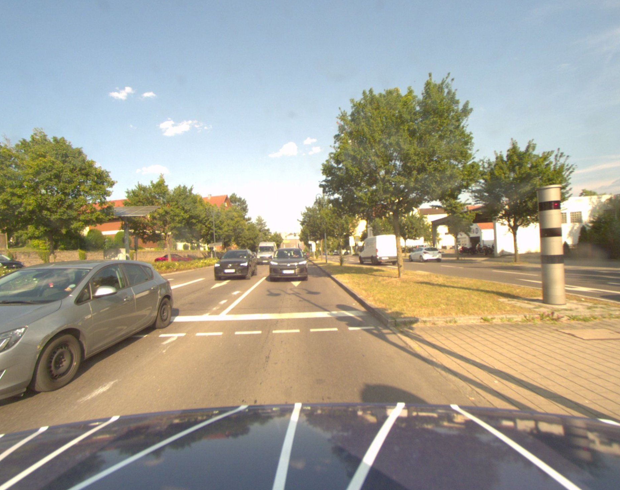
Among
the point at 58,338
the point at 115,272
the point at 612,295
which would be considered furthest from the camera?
the point at 612,295

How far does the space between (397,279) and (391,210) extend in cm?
307

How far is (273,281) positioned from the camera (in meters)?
14.3

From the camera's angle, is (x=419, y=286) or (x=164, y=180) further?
(x=164, y=180)

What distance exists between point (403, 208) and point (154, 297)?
10.6 metres

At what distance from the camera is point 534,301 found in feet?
26.1

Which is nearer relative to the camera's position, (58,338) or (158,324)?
(58,338)

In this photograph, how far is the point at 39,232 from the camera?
1511 centimetres

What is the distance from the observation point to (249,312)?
7984 mm

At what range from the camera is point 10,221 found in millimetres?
15954

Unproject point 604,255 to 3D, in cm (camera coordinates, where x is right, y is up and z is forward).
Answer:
(1889, -70, 2029)

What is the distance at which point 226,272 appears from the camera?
15287 millimetres

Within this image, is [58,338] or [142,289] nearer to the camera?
[58,338]

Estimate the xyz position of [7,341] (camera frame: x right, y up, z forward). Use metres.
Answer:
(-3.10, -0.98, 2.96)

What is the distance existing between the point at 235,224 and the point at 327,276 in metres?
31.5

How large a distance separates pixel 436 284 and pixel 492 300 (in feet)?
10.9

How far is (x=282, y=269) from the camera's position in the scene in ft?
45.0

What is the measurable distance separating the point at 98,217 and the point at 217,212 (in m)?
20.8

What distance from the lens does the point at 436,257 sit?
27.6 m

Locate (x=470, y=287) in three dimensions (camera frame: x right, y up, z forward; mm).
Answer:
(5424, -1462, 10494)

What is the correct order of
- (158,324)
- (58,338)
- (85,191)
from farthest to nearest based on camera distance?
(85,191) > (158,324) > (58,338)

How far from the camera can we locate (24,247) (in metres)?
29.1

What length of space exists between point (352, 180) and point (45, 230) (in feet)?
52.0
